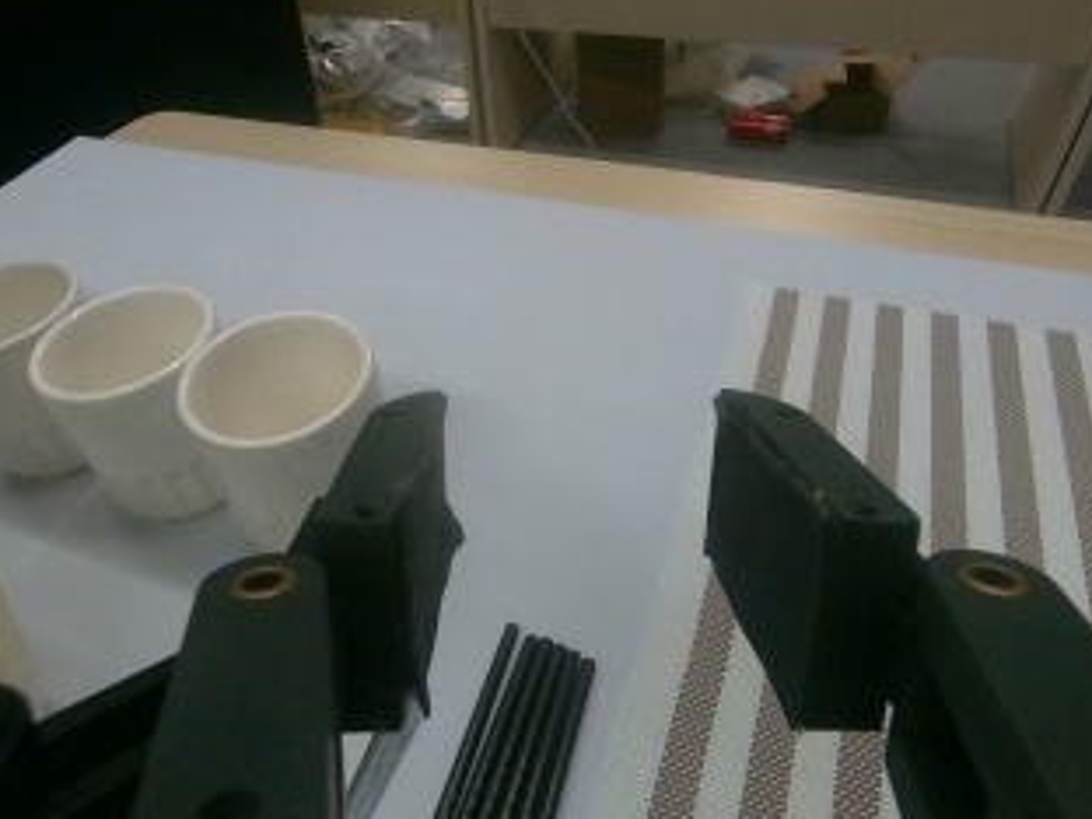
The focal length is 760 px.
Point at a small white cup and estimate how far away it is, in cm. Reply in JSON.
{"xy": [278, 397], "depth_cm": 27.4}
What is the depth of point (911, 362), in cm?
31.7
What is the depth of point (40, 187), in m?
0.513
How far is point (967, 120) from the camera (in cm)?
190.8
